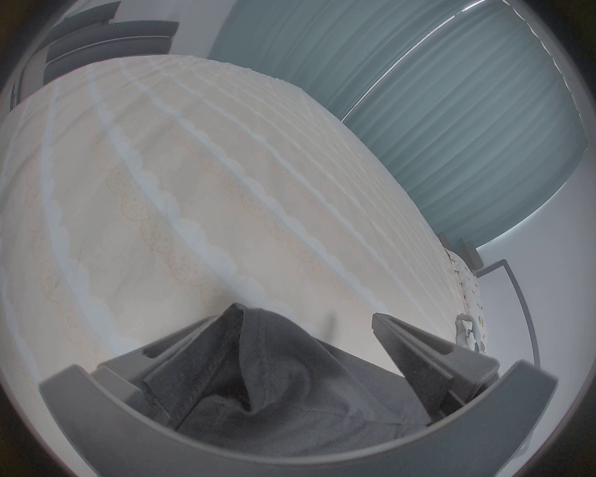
What's the z-distance of the point at (207, 217) from the camera, in cm? Leave out the unit. -> 10.9
Looking at this photo, is the point at (430, 184) or the point at (322, 310) farther from where the picture was taken? -> point at (430, 184)
Guess how far the point at (279, 98) is from the lens. Answer in cm. Leave out the unit. -> 38.4
If you measured from the camera, would the point at (409, 306) or the point at (369, 143) be closer? -> point at (409, 306)
Please estimate how far the point at (253, 95) lies from the point at (207, 217). Answer in cm. Leave out the unit. -> 37.0
What's the depth of the point at (253, 95) in this frame, in cm? Leave out the unit. -> 29.2
Next, the distance between the point at (369, 143) and the point at (430, 184). Answer in cm. Leave out the unit. -> 60.0
How far do you reckon the point at (409, 306) is from the point at (279, 98), in cm? Leave out the unit. -> 60.2
